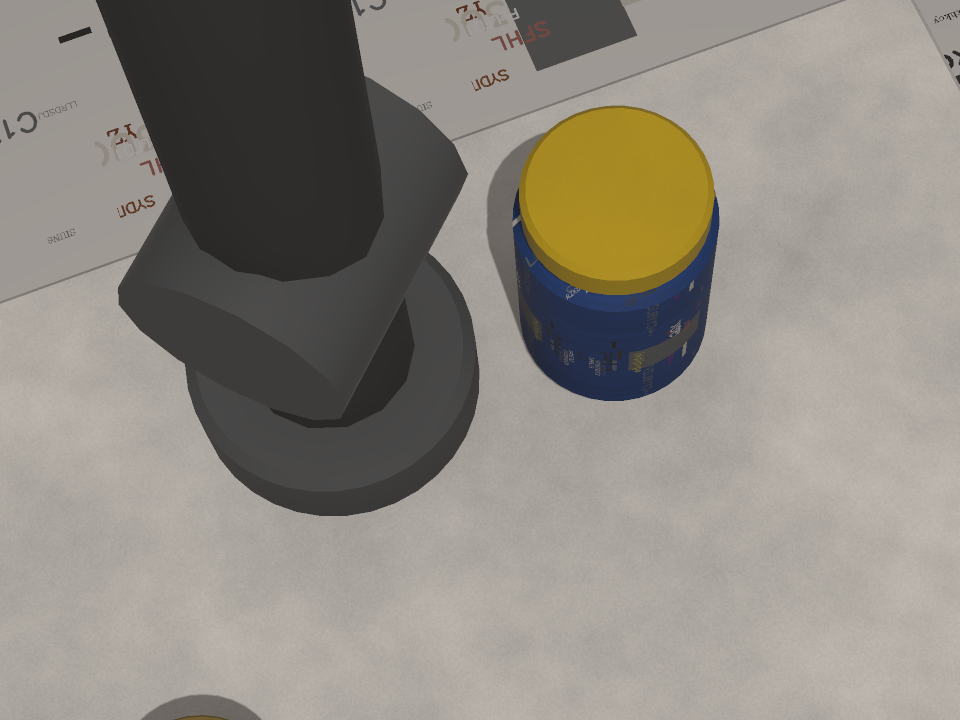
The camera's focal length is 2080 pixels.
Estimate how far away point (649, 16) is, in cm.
157.9
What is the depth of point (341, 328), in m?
0.587
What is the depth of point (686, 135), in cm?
64.6
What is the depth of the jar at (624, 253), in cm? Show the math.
True size ≈ 6.3 cm
Opposite edges: (515, 253), (715, 253)
Apparent size = 715 − 515 = 200 px
Distance from the camera = focal length × true size ÷ apparent size = 2080 × 6.3 ÷ 200 = 65.5 cm
